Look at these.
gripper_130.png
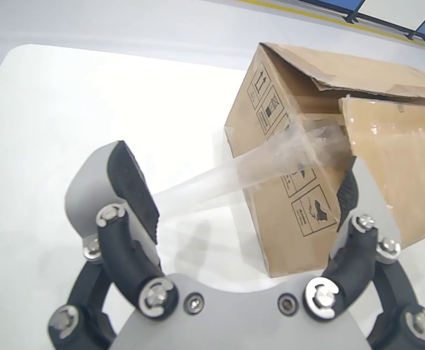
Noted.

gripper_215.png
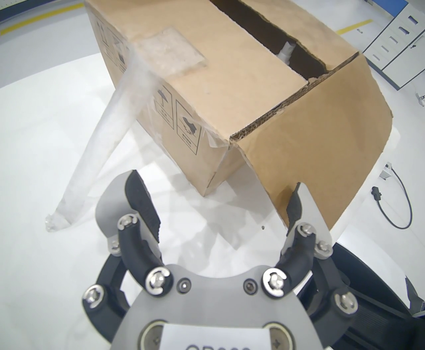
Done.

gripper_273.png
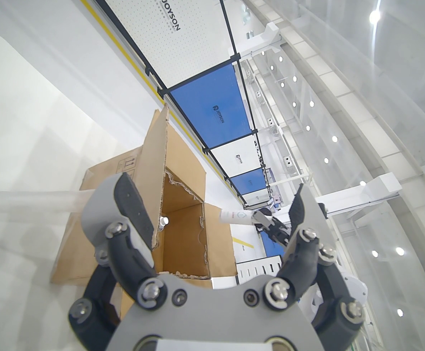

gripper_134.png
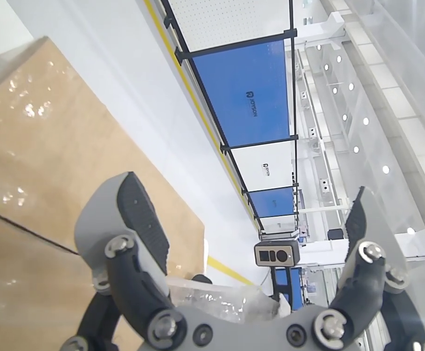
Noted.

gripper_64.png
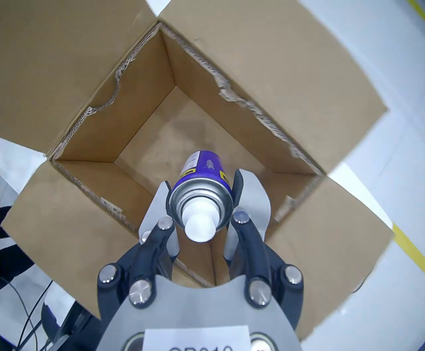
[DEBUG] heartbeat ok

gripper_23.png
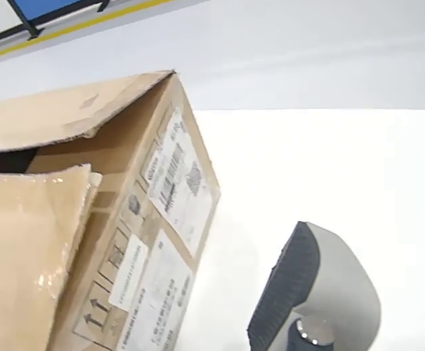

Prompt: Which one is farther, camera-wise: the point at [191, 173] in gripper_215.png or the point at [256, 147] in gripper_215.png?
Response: point at [191, 173] in gripper_215.png

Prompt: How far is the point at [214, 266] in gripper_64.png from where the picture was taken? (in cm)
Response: 27.7

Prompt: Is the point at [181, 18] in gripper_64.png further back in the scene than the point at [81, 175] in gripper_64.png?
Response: no

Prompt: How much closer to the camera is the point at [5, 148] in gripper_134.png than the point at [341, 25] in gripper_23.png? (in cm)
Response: 137.5

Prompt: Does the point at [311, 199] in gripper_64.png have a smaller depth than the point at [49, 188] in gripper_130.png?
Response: yes

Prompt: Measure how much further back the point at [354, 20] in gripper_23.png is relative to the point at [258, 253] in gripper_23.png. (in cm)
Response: 117.5

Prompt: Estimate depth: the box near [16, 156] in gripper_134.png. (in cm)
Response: 13.5

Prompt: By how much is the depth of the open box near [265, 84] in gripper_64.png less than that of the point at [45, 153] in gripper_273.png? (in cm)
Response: 11.4

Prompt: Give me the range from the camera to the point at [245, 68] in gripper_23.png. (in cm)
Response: 153.5

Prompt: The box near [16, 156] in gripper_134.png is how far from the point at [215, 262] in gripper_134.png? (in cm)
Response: 264.9

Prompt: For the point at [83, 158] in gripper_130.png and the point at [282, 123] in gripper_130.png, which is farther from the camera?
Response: point at [83, 158] in gripper_130.png

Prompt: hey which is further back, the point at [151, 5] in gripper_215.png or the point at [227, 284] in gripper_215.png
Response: point at [151, 5] in gripper_215.png

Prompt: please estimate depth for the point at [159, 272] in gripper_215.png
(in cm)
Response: 6.0

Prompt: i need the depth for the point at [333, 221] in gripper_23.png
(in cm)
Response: 33.0

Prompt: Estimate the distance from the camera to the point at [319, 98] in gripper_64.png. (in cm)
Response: 20.5

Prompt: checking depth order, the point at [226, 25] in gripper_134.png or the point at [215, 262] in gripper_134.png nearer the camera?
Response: point at [226, 25] in gripper_134.png

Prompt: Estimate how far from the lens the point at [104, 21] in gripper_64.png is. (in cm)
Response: 17.5

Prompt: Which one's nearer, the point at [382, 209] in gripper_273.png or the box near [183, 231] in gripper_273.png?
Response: box near [183, 231] in gripper_273.png

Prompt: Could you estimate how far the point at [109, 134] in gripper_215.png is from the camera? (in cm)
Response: 14.8

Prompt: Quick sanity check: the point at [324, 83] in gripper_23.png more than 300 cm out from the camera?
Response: no

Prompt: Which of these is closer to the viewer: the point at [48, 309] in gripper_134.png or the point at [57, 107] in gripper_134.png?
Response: point at [48, 309] in gripper_134.png

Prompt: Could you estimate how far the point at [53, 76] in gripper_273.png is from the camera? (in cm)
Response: 99.1

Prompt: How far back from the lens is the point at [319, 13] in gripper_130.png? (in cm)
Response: 206.7

